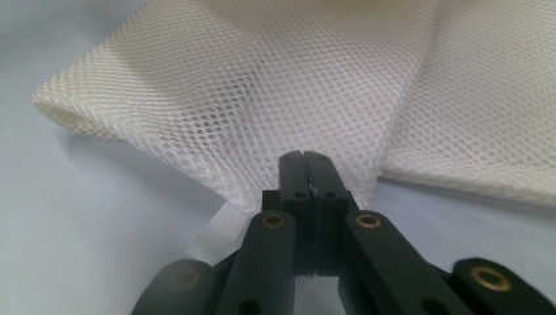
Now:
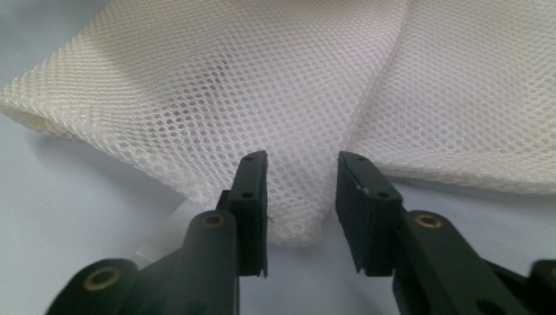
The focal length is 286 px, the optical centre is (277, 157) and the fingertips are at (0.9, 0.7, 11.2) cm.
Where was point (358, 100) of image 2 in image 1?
[393, 107]
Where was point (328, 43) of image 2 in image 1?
[360, 52]
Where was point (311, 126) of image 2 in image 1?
[347, 132]
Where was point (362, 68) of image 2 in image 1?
[395, 77]
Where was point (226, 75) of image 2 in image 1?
[260, 80]
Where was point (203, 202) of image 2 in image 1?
[244, 205]
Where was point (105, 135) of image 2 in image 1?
[147, 136]
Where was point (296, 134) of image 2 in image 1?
[332, 139]
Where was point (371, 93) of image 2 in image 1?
[405, 102]
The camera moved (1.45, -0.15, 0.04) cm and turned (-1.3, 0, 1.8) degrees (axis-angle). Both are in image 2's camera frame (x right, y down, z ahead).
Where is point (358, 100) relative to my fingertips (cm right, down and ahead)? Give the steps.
Match in image 1: (393, 107)
Lens distortion: small
With the camera's turn undone = (393, 107) rotated by (1.3, 0, -1.8) degrees = (392, 97)
Shift in x = 392 - 358 = 34 px
Pixels from centre = 392 - 277 = 115 px
Depth = (focal length × move right - pixels from centre × move ahead) / shift = (286 × 1.45 - 115 × 0.04) / 34 = (414.7 - 4.6) / 34 = 410.1 / 34 = 12.1 cm
Right of the camera = (x - centre x) × depth / focal length = (358 - 277) × 12.1 / 286 = 3.4 cm
Down from the camera = (y - centre y) × depth / focal length = (100 - 157) × 12.1 / 286 = -2.4 cm
From the fingertips = (right, down, depth) - fingertips = (3.4, -2.4, 12.1) - (0.9, 0.7, 11.2) = (2.5, -3.1, 0.9) cm
Between the fingers? no
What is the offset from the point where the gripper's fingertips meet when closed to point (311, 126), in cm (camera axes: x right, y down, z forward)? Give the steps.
Match in image 1: (347, 132)
Lens distortion: small
With the camera's turn undone = (347, 132) rotated by (1.3, 0, -1.8) degrees = (346, 123)
Shift in x = 346 - 311 = 35 px
Pixels from centre = 346 - 277 = 69 px
Depth = (focal length × move right - pixels from centre × move ahead) / shift = (286 × 1.45 - 69 × 0.04) / 35 = (414.7 - 2.76) / 35 = 411.94 / 35 = 11.8 cm
Right of the camera = (x - centre x) × depth / focal length = (311 - 277) × 11.8 / 286 = 1.4 cm
Down from the camera = (y - centre y) × depth / focal length = (126 - 157) × 11.8 / 286 = -1.3 cm
From the fingertips = (right, down, depth) - fingertips = (1.4, -1.3, 11.8) - (0.9, 0.7, 11.2) = (0.5, -2.0, 0.6) cm
Between the fingers? maybe
